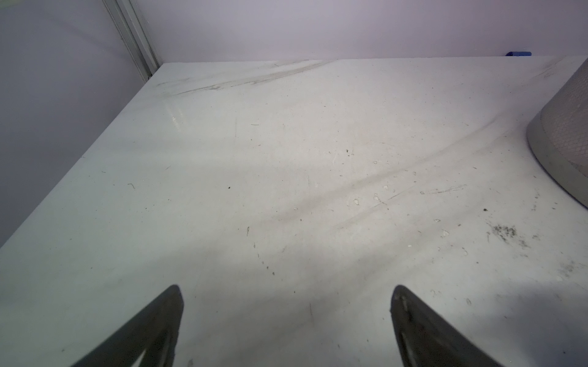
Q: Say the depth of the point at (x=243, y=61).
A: About 37.1 cm.
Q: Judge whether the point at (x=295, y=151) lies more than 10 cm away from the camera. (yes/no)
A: Yes.
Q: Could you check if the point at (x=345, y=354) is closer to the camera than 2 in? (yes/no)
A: No.
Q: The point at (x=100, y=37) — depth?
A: It's roughly 31.0 cm from the lens.
